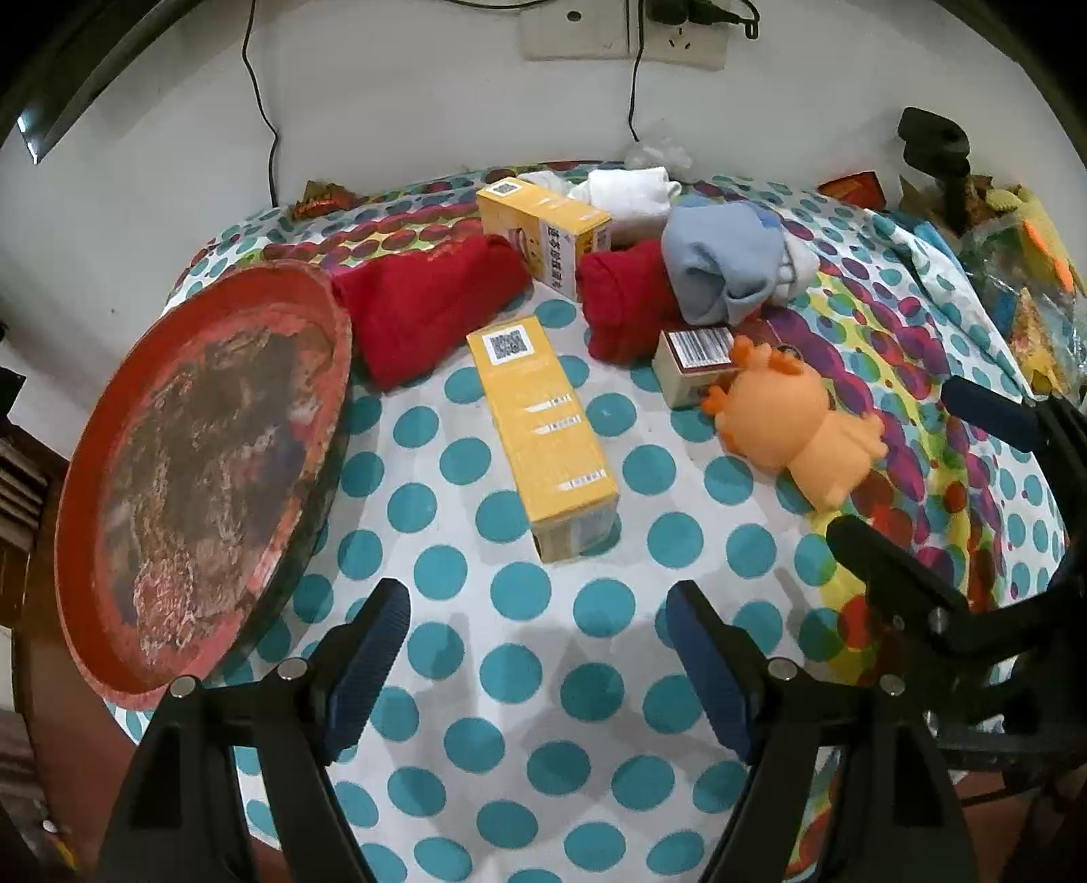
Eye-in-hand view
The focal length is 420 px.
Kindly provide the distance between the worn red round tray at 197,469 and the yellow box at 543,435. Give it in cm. 23.7 cm or so.
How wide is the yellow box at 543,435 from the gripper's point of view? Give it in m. 0.030 m, roughly.
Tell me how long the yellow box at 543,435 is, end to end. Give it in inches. It measures roughly 3.7 in.
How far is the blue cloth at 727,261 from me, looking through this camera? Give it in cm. Looks like 13.8 cm.
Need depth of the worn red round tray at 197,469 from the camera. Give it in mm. That's 208 mm.
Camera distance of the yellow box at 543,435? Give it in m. 0.137 m, roughly.
